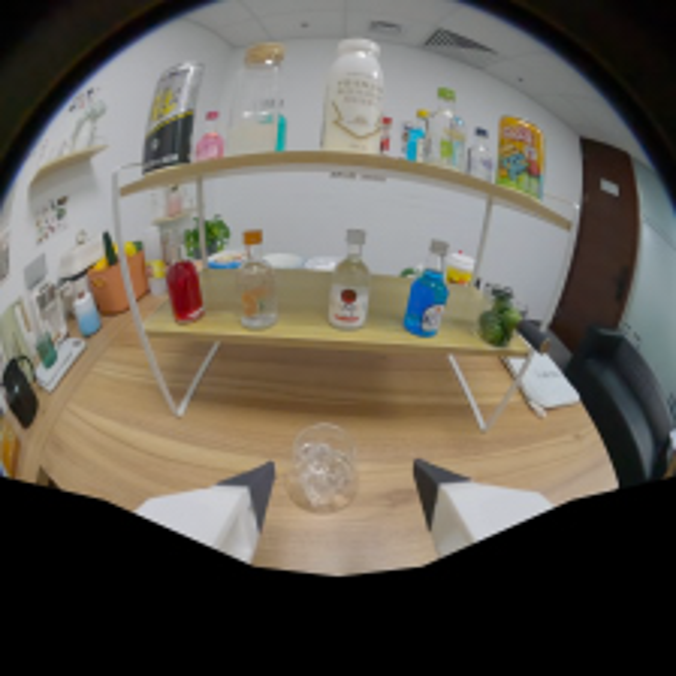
From the wooden table seen at (167, 439) to the shelf seen at (324, 327) it is twenty-eight centimetres.
From the point at (173, 333) to the point at (393, 360) it is thirty-eight centimetres.
From the point at (550, 324) to the point at (197, 448) it is three hundred forty-five centimetres.
